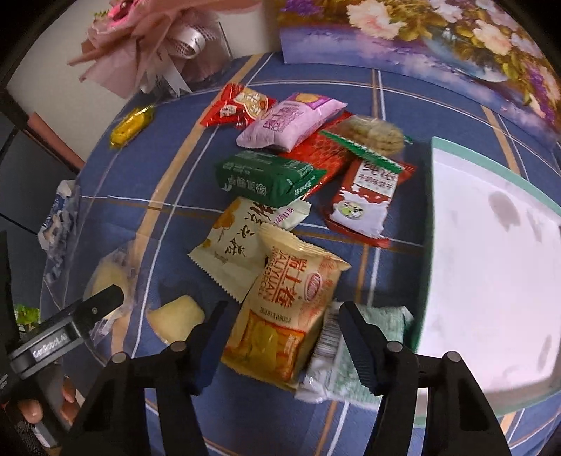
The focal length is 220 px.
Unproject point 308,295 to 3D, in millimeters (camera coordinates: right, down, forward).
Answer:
(14, 28, 124)

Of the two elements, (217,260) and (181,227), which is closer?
(217,260)

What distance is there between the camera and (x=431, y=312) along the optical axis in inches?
5.04

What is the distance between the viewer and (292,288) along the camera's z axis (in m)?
0.12

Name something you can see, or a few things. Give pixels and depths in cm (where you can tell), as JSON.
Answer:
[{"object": "white-green packet", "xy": [343, 368], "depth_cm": 10.1}, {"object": "pink bouquet", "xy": [140, 46]}, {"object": "yellow-orange snack packet", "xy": [288, 316], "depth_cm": 12.1}]

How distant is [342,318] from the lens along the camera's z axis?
104mm

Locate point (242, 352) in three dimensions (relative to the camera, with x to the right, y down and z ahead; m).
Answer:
(-0.026, 0.066, 0.121)

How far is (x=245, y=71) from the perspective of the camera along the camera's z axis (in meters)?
0.29

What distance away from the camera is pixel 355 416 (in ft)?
0.38

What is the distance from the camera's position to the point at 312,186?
165 millimetres

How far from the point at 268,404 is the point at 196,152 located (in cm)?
26.9

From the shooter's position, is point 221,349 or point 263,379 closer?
point 221,349

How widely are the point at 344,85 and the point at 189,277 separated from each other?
0.30 m

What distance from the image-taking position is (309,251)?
13.8 centimetres

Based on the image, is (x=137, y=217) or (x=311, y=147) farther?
(x=137, y=217)

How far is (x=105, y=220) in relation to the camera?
232mm

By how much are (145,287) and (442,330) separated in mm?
268

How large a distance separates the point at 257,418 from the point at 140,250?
20.0 centimetres
